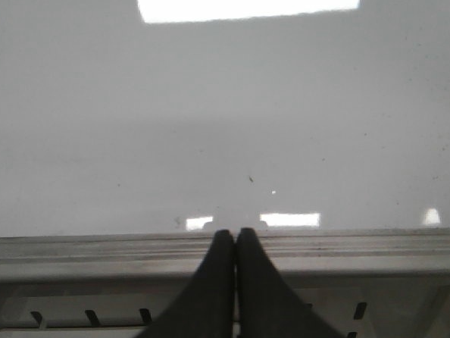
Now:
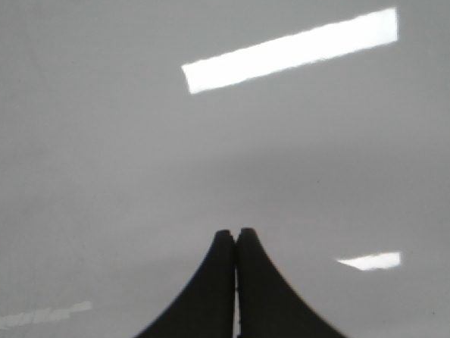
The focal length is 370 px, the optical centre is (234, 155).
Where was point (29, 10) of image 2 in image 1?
out of view
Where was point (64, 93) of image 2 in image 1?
out of view
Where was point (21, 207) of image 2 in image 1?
out of view
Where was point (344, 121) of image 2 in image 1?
out of view
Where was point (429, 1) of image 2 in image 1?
out of view
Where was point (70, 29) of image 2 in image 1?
out of view
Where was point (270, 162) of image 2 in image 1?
out of view
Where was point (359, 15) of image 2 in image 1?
out of view
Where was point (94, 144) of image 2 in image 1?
out of view
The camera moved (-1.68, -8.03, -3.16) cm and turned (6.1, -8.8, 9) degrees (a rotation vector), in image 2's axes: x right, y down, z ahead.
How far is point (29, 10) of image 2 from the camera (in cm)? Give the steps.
Same point in image 1: out of view, so can't triangulate
Depth ~ 28.0 cm
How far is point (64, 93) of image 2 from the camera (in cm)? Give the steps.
Same point in image 1: out of view, so can't triangulate
Depth ~ 26.5 cm
